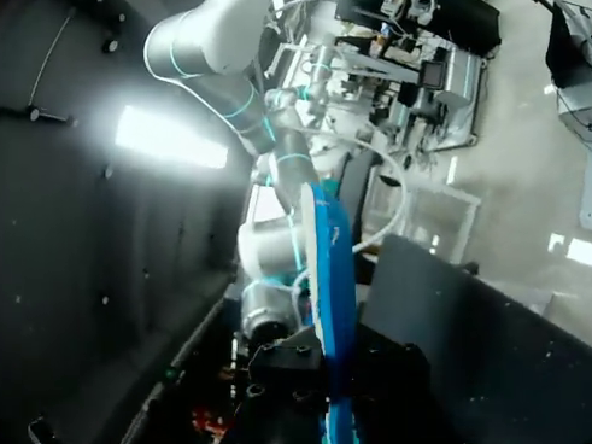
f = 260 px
* **measured depth of the spot at pixel (204, 246):** 5.0 m
* **the spot at pixel (163, 261) depth:** 3.7 m
* **lens-to-spot at pixel (484, 243) distance:** 1.1 m
* **camera range to the spot at pixel (183, 344):** 4.3 m
* **the spot at pixel (204, 246) distance from the spot at pixel (163, 261):** 1.4 m
